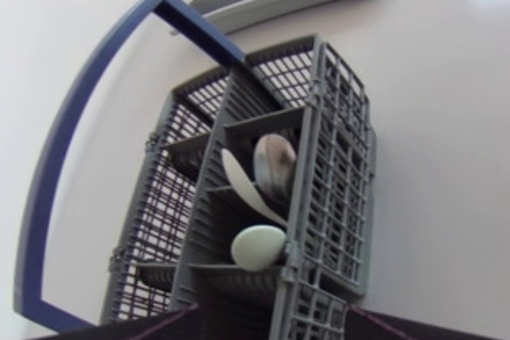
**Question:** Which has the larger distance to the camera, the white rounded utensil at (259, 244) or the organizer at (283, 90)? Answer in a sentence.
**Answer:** It's the organizer.

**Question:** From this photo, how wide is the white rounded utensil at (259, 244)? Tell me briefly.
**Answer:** Around 0.9 inches across.

